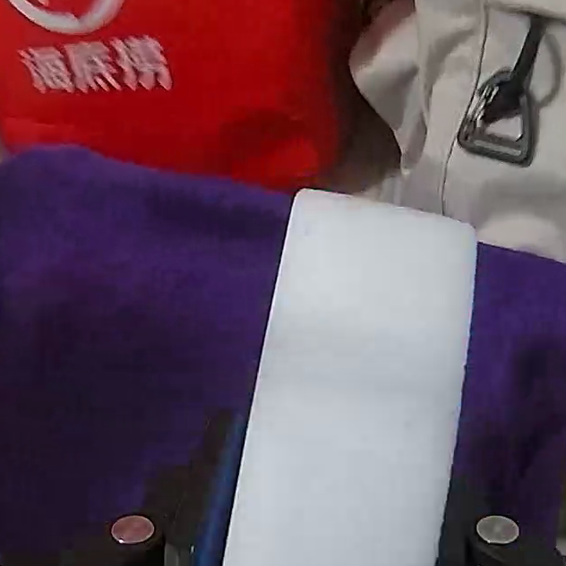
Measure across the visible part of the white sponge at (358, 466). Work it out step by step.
Real size ≈ 3.2 cm
Opposite edges: (244, 445), (448, 483)
Size in pixels = √((448 - 244)² + (483 - 445)²) = 208 px
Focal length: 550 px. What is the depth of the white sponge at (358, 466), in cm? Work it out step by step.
Distance from the camera = focal length · real size / size in pixels = 550 · 3.2 / 208 = 8.5 cm
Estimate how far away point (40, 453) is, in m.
0.214
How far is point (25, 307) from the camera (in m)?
0.265
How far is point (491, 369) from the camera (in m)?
0.211
